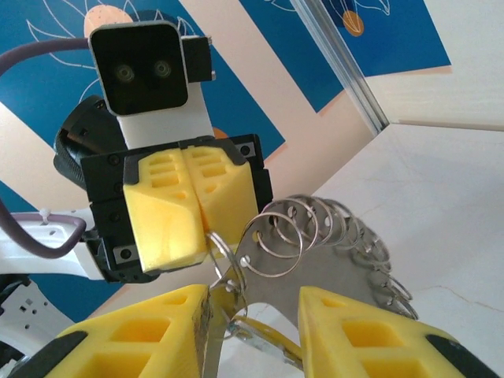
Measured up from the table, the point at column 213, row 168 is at 353 mm.
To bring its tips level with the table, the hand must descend 326 mm.
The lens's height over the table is 384 mm.
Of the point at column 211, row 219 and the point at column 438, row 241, the point at column 438, row 241 is lower.
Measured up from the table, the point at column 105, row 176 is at 377 mm.
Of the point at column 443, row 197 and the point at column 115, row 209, the point at column 443, row 197 is lower.
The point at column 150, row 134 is 378 mm above the table.
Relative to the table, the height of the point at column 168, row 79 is 393 mm.
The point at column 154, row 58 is 405 mm above the table.
